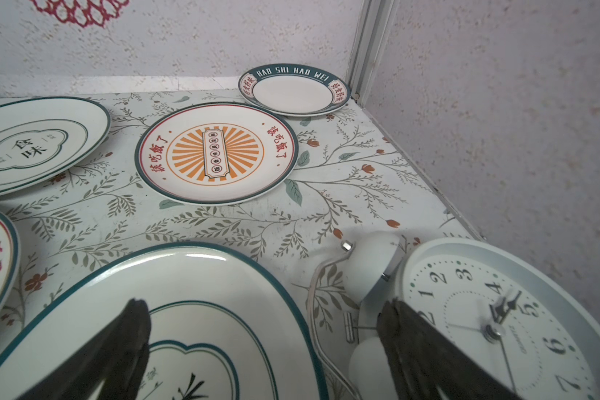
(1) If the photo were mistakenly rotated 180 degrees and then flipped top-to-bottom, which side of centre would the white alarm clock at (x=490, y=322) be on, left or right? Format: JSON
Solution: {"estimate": "left"}
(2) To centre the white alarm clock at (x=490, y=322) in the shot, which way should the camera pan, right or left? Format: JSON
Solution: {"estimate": "right"}
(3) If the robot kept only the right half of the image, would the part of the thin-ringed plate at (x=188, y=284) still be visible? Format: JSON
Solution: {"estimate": "no"}
